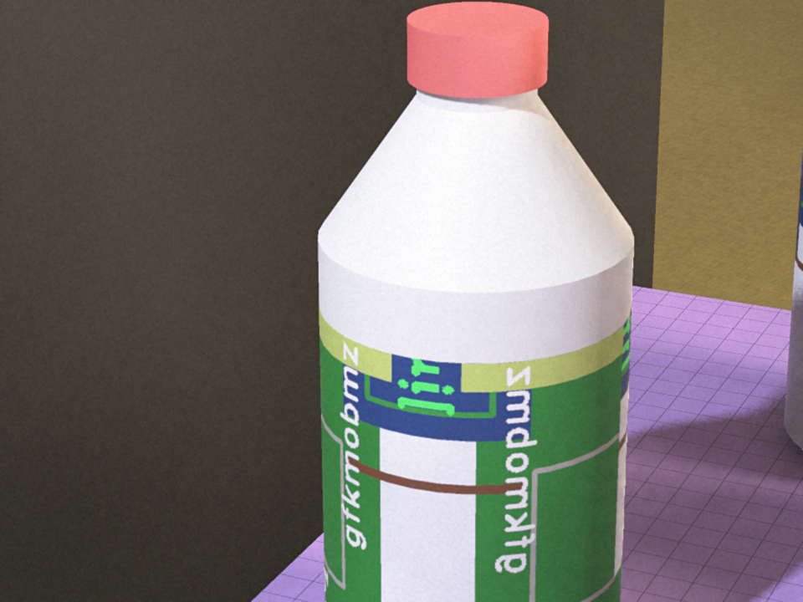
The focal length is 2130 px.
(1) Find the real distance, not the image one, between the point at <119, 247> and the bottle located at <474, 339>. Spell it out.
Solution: forty-four centimetres
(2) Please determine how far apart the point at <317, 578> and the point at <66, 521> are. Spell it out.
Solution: thirty-four centimetres
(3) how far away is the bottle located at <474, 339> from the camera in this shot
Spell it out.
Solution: forty-four centimetres
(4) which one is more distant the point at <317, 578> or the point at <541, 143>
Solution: the point at <317, 578>
